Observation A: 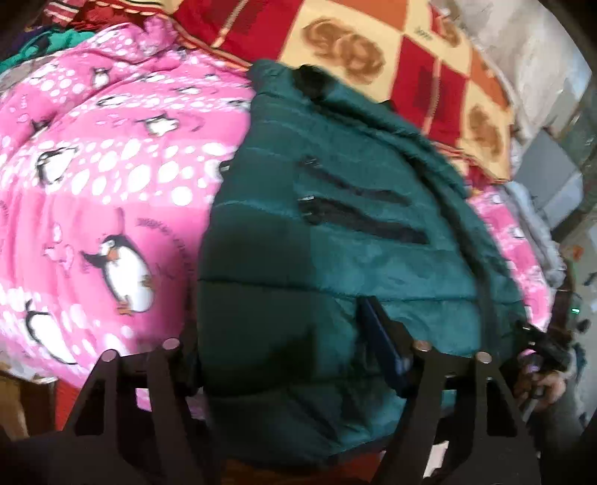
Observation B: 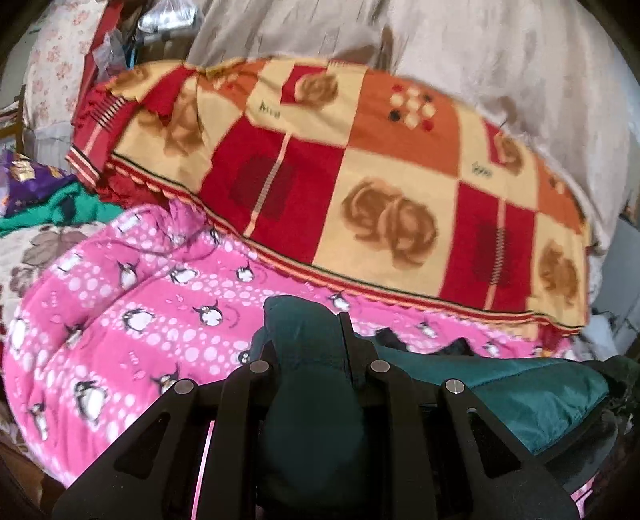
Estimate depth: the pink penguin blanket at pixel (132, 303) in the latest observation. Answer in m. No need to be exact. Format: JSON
{"value_m": 0.30}
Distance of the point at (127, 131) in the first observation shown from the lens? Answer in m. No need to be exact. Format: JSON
{"value_m": 0.15}
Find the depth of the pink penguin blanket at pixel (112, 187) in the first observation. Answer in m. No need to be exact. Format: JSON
{"value_m": 0.12}
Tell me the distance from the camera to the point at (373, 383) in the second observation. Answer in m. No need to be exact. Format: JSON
{"value_m": 0.08}
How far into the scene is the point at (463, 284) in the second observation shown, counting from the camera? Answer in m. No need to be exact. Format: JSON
{"value_m": 0.47}
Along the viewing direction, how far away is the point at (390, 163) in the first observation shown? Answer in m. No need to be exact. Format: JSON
{"value_m": 0.23}
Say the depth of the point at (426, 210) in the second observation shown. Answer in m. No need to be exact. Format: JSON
{"value_m": 0.48}
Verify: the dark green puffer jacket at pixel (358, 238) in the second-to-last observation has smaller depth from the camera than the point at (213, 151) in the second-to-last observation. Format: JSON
{"value": true}
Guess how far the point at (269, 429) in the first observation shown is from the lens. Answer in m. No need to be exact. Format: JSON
{"value_m": 0.06}
